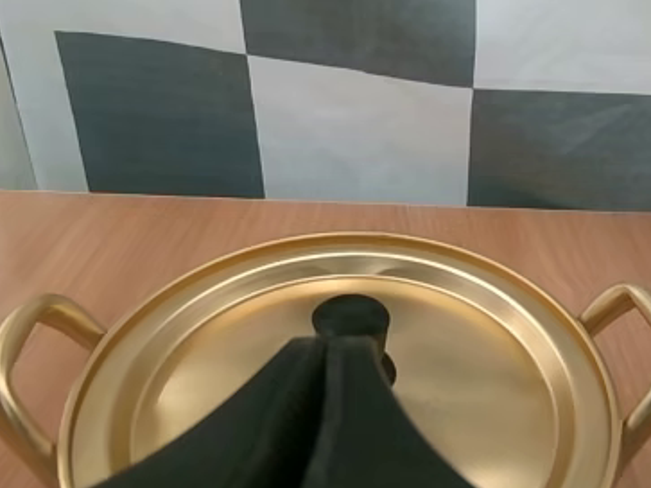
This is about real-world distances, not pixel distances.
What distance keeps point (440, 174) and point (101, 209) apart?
0.227 m

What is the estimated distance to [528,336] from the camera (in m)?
0.238

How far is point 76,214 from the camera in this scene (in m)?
0.477

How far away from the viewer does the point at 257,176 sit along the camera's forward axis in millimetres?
514

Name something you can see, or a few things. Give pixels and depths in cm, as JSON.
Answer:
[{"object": "lid", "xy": [494, 379], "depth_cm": 22.8}]

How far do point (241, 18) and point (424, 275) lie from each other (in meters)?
0.267

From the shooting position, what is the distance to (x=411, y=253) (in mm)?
266

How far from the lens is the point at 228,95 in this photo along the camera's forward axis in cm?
48.8

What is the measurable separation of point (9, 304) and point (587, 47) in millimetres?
366

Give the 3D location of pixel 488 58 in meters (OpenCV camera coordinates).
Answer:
(0.102, -0.117, 0.423)

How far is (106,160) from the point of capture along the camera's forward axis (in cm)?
55.3

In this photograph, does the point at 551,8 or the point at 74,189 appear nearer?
the point at 551,8

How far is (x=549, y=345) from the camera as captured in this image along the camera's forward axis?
23.2 centimetres

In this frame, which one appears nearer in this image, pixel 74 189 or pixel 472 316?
pixel 472 316

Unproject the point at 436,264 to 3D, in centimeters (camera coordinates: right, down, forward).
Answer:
(4.2, 0.8, 26.1)

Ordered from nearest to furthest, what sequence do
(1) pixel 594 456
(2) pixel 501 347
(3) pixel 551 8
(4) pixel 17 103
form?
(1) pixel 594 456 < (2) pixel 501 347 < (3) pixel 551 8 < (4) pixel 17 103

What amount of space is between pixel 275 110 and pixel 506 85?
15.8 cm

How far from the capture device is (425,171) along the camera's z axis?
46.3cm
